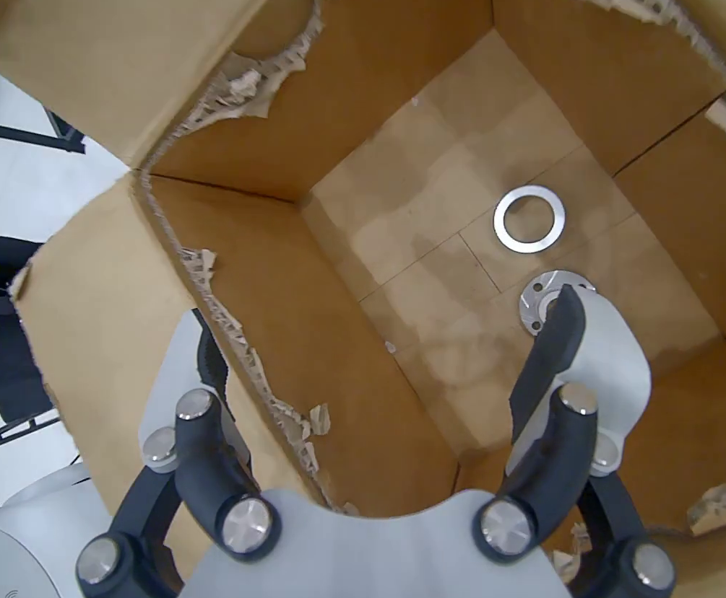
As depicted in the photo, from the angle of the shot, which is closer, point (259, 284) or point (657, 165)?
point (657, 165)

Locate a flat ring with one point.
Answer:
(500, 217)

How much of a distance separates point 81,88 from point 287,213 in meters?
0.163

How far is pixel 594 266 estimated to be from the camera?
0.820 feet

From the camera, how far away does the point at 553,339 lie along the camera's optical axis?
0.089 meters

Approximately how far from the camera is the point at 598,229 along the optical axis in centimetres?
24.4

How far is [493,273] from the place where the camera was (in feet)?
0.922

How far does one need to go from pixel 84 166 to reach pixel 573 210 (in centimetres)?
161.9

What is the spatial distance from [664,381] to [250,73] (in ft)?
1.092

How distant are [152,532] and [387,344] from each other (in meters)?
0.259

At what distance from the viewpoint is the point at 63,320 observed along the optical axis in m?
0.224

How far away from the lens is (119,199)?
0.210 metres

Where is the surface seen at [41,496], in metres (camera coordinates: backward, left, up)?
(-0.448, 0.386, -0.238)

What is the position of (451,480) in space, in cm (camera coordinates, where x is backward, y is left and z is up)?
(-28.9, -7.2, -14.7)

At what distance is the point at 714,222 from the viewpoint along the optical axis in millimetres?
152

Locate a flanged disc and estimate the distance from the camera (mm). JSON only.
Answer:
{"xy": [532, 306], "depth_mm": 264}

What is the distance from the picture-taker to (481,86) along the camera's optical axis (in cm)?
25.8

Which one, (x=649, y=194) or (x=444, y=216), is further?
(x=444, y=216)

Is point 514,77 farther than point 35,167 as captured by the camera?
No
